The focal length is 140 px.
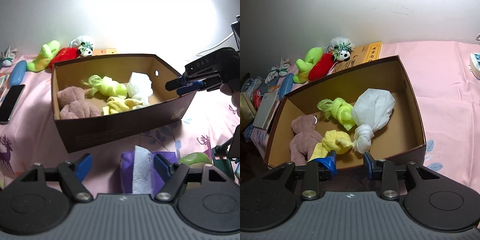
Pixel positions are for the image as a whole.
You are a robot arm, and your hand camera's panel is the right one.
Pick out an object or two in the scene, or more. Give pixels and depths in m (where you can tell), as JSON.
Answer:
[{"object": "box", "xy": [415, 110]}, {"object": "green plush", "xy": [307, 63], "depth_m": 0.526}]

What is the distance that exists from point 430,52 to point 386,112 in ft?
0.967

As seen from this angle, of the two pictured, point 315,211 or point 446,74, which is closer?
point 315,211

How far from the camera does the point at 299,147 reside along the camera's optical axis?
1.020 feet

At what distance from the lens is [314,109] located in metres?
0.410

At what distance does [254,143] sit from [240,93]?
1.106 ft

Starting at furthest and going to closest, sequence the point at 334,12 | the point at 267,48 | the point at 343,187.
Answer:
the point at 267,48, the point at 334,12, the point at 343,187

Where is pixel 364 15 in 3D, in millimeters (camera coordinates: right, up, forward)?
(25, 388, 408)

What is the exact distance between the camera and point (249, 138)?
620 millimetres

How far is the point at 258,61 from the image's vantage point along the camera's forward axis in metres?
0.767

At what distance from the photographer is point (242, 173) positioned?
1.424 m

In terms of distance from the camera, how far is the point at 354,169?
0.610ft

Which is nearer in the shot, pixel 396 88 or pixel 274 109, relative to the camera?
pixel 396 88

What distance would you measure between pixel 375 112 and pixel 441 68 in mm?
257

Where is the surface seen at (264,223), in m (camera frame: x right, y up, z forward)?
(-0.034, -0.038, 0.030)

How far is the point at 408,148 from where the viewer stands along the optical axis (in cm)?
26.5

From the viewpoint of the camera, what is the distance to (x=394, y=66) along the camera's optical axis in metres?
0.285

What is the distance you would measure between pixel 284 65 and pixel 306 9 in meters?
0.402
